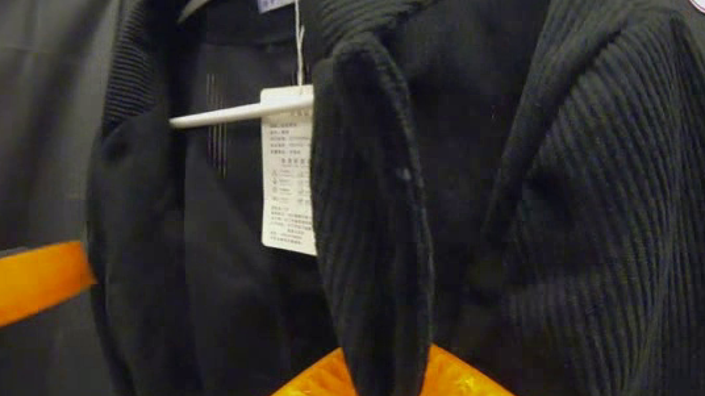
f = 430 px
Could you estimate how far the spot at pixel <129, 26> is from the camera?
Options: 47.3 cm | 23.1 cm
23.1 cm
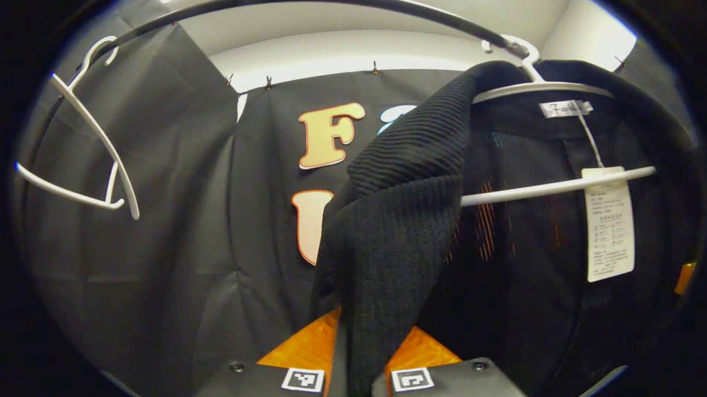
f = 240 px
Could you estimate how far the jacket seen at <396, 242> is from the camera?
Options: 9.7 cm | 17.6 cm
9.7 cm
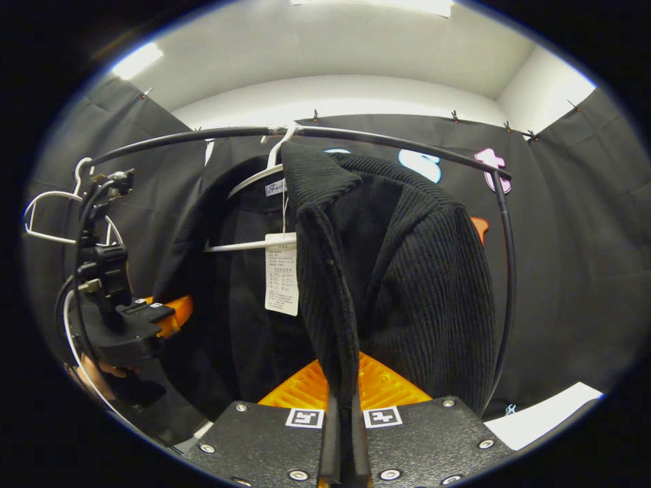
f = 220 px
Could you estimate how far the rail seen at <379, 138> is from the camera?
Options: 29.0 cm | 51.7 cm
29.0 cm
